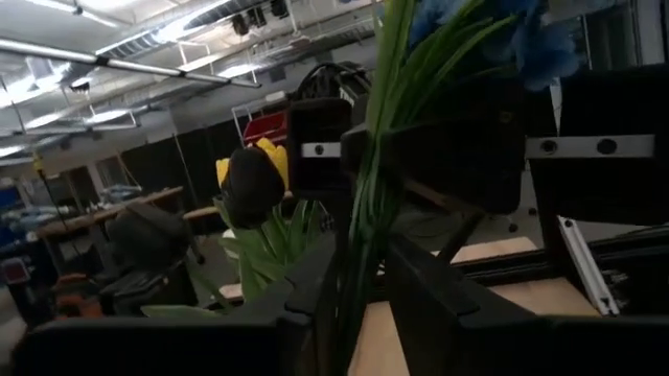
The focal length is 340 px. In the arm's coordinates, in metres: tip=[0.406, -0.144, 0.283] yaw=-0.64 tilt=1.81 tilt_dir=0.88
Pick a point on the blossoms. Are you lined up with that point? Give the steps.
Blossoms: at (378, 117)
Spot straight below the gripper: (368, 249)
Error right in the picture: about 0.014 m
Error up in the picture: about 0.015 m
Picture right, in the arm's axes = (cos(yaw), sin(yaw)) = (cos(-0.64), sin(-0.64)) = (0.802, -0.597)
Picture up, in the arm's axes = (-sin(yaw), cos(yaw)) = (0.597, 0.802)
Move = error right * picture right + error up * picture up = 0.014 * (0.802, -0.597) + 0.015 * (0.597, 0.802) = (0.020, 0.004) m
New position = tip + move = (0.406, -0.144) + (0.020, 0.004) = (0.426, -0.140) m
Distance to move = sqrt(0.020^2 + 0.004^2) = 0.02040 m
Lined up (within 0.02 m)? 0.02040 >= 0.02, so no
